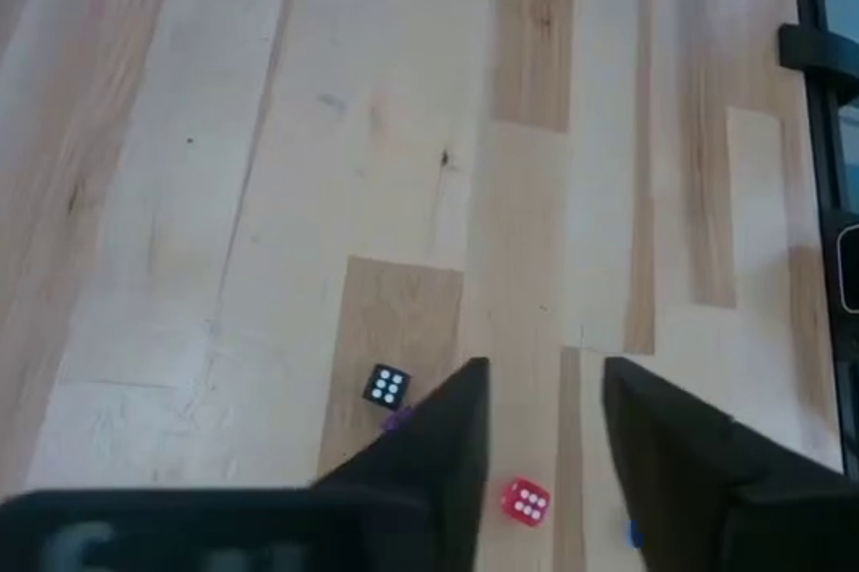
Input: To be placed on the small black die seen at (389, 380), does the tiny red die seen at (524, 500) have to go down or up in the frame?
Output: up
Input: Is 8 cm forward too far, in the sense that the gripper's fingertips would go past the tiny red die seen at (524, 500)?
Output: yes
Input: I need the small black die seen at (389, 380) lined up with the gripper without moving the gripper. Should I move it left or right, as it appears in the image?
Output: right
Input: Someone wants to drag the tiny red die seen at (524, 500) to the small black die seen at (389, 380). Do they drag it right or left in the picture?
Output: left
